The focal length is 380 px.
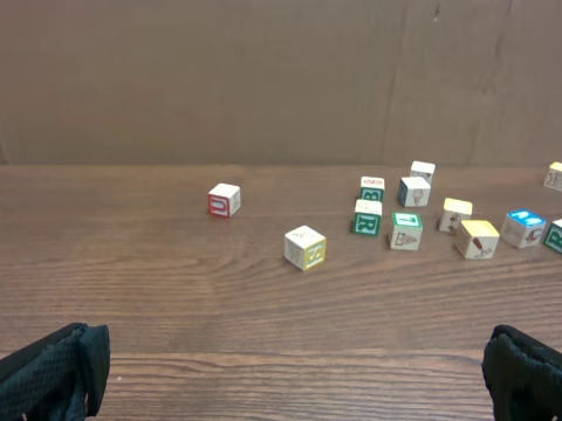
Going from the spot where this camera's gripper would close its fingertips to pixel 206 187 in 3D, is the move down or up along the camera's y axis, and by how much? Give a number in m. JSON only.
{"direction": "up", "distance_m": 0.067}

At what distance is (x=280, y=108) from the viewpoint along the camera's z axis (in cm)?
59.7

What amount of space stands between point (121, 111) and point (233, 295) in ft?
1.364

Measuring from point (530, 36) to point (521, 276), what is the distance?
367 mm

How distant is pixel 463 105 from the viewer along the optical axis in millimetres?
584

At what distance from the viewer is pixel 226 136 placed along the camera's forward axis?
0.626 metres

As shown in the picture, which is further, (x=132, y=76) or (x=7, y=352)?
(x=132, y=76)

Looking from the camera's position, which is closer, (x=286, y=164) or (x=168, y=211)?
(x=168, y=211)

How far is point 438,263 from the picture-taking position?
39.8 centimetres

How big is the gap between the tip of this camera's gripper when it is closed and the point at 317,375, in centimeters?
20.8

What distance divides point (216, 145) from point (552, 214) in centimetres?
49.6

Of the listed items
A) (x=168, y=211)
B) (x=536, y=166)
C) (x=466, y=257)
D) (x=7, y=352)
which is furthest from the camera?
(x=536, y=166)

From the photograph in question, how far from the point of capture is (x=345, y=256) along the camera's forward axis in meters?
0.408

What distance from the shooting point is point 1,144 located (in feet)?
2.177

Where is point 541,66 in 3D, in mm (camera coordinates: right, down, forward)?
(384, -213, 554)

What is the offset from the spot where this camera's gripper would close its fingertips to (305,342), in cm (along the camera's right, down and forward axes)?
(2.0, 7.3, 21.3)

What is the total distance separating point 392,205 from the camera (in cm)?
50.8

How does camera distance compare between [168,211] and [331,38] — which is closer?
[168,211]

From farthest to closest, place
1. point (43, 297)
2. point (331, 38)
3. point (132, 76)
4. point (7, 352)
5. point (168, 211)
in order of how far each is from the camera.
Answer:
point (132, 76) > point (331, 38) > point (168, 211) > point (43, 297) > point (7, 352)

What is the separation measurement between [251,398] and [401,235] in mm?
236

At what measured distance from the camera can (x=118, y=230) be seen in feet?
1.476

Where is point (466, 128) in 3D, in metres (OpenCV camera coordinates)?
(0.296, -0.132, 0.602)

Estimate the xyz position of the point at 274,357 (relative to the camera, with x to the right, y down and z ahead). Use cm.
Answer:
(-0.5, 11.4, 29.5)

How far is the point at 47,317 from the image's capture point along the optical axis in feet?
1.081

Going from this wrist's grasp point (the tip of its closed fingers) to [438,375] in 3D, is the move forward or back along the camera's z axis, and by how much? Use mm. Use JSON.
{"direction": "forward", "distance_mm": 186}

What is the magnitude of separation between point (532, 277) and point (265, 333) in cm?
27.5

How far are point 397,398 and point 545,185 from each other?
461mm
